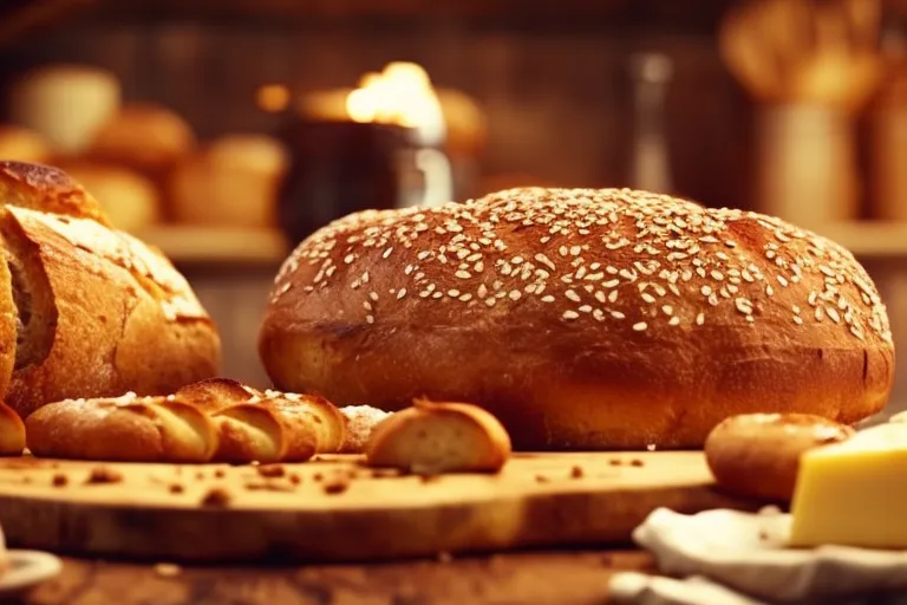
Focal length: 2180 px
the blurred bread in background at pixel (x=229, y=182) width (real) - 0.096m
the small bread roll at pixel (x=122, y=430) depth - 0.894m
the small bread roll at pixel (x=122, y=430) major axis length - 0.078m
